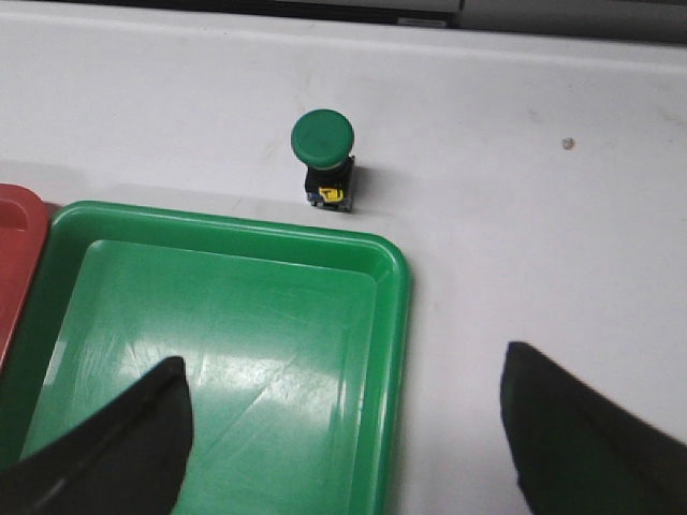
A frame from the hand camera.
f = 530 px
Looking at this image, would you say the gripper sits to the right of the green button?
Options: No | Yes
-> Yes
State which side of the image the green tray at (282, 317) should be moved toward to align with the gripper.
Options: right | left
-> right
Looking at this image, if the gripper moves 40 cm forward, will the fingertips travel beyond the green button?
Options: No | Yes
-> Yes
